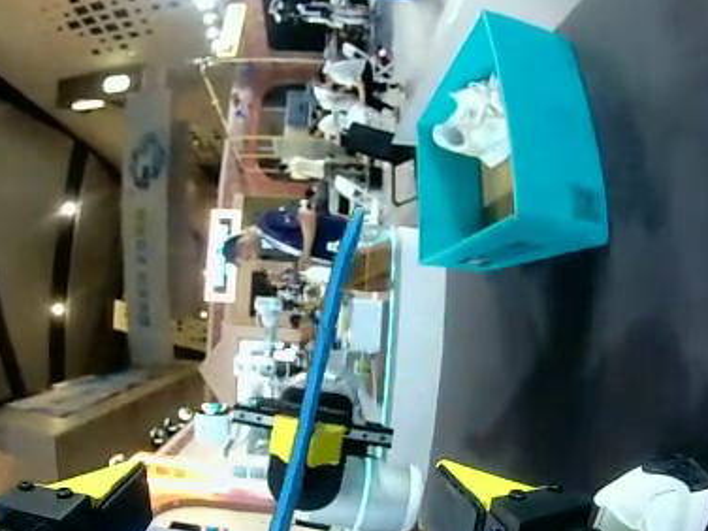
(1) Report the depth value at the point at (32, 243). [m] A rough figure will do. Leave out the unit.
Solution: 4.7
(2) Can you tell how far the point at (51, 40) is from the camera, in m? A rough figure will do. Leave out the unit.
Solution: 4.2
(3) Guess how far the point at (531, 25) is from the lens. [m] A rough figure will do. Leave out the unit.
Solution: 0.4
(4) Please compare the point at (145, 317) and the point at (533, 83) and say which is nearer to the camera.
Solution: point at (533, 83)
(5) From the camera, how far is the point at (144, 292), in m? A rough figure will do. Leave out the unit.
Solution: 6.3
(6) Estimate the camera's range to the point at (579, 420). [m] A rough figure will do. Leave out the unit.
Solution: 0.4
